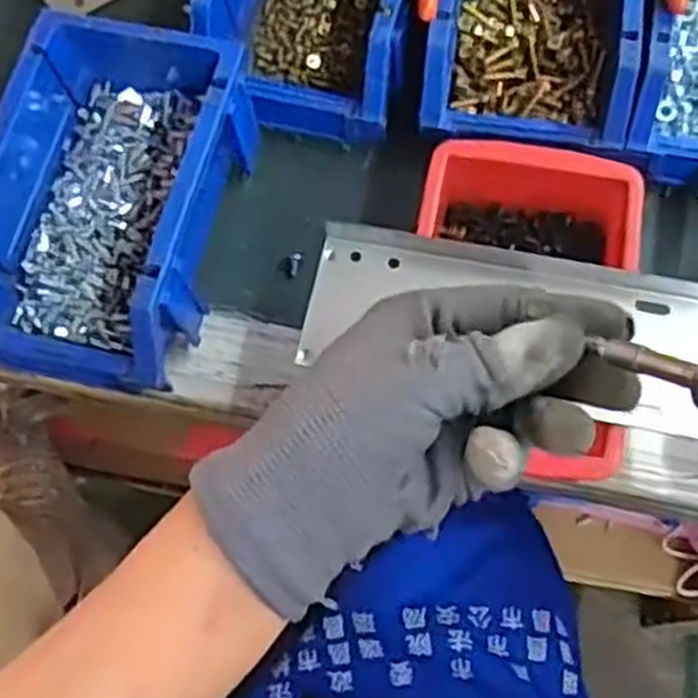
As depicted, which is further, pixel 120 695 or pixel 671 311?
pixel 671 311

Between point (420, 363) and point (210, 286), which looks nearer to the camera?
point (420, 363)

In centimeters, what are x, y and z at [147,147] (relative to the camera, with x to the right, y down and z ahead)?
(-10.1, -10.2, 46.0)

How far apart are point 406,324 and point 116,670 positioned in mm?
148

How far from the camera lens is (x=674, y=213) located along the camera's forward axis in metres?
0.454

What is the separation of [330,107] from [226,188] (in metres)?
0.072

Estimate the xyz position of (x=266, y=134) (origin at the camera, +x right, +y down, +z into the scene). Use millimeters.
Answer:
(-43, -114, 476)

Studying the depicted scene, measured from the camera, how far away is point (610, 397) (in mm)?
300

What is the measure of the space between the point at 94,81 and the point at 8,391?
0.360 meters

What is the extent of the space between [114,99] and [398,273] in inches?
7.23

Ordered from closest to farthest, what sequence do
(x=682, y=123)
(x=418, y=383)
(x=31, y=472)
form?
(x=418, y=383), (x=682, y=123), (x=31, y=472)

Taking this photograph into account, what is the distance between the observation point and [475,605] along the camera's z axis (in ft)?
1.786

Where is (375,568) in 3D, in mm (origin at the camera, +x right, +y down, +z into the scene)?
(17, 130, 550)

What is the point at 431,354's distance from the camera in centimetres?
29.7

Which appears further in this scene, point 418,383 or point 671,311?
point 671,311

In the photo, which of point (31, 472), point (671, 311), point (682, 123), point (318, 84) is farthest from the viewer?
point (31, 472)

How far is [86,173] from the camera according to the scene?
452 mm

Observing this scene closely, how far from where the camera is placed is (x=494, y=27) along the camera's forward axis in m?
0.455

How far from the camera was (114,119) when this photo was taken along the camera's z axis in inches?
18.18

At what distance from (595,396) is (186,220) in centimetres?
19.6

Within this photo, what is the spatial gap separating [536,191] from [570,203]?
0.018 metres

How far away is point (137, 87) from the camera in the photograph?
467 millimetres

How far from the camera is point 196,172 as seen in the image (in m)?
0.401
